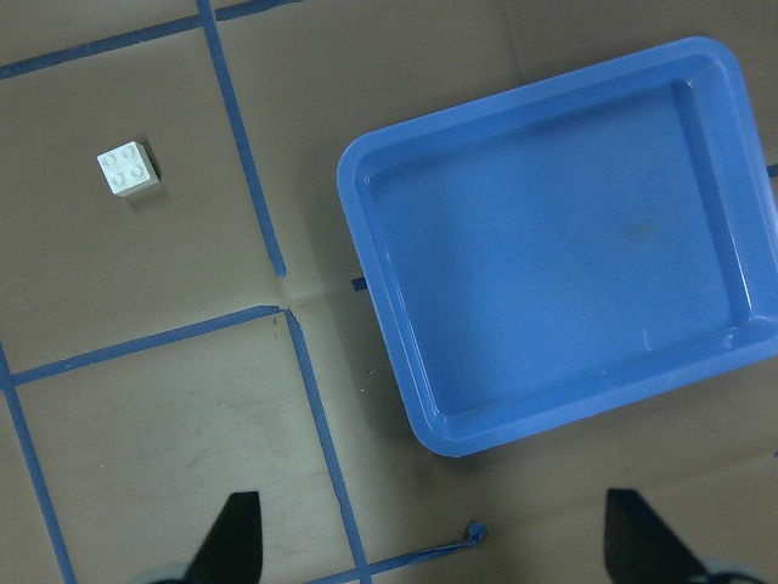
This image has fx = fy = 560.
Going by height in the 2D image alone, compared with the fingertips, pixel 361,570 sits lower.
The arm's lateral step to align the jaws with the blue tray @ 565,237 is 0.134 m right.
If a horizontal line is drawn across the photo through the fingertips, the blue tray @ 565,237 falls above it.
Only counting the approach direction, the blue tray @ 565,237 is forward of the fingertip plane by 0.324 m.
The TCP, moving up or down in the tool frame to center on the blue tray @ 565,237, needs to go 0.071 m up.
